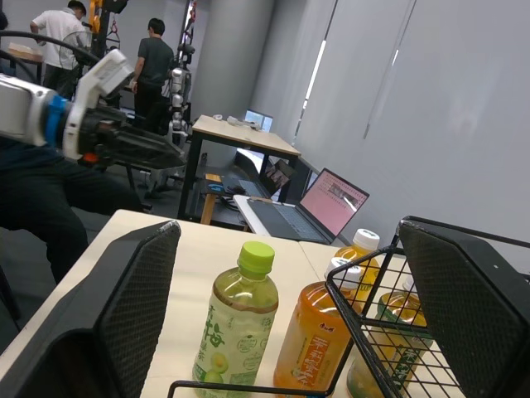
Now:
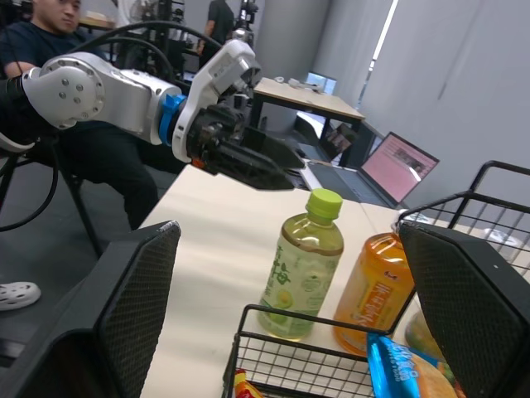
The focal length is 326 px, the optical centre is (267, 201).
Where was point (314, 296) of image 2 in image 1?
[251, 356]
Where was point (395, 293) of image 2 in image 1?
[332, 345]
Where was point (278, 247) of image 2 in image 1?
[210, 306]
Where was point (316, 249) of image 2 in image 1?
[250, 308]
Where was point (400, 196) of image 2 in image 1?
[337, 230]
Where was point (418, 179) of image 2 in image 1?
[352, 213]
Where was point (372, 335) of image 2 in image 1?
[311, 397]
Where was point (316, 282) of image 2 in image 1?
[252, 341]
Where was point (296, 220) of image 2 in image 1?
[228, 275]
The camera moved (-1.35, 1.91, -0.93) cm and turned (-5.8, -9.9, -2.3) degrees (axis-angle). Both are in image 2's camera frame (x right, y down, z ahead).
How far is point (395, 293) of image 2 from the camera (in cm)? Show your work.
In image 1: (332, 345)
Lens distortion: small
Corrected for the turn = (332, 345) rotated by (5.8, 9.9, 2.3) degrees = (384, 317)
Disparity in y = 317 - 293 = 24 px
Pixels from centre = 317 - 201 = 116 px
Depth = (focal length × move down - pixels from centre × move ahead) / disparity = (326 × 1.91 - 116 × (-0.93)) / 24 = (622.66 - (-107.88)) / 24 = 730.54 / 24 = 30.4 cm
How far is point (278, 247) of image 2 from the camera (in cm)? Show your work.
In image 1: (210, 306)
Lens distortion: small
Corrected for the turn = (210, 306) rotated by (5.8, 9.9, 2.3) degrees = (264, 268)
Disparity in y = 268 - 247 = 21 px
Pixels from centre = 268 - 201 = 67 px
Depth = (focal length × move down - pixels from centre × move ahead) / disparity = (326 × 1.91 - 67 × (-0.93)) / 21 = (622.66 - (-62.31)) / 21 = 684.97 / 21 = 32.6 cm
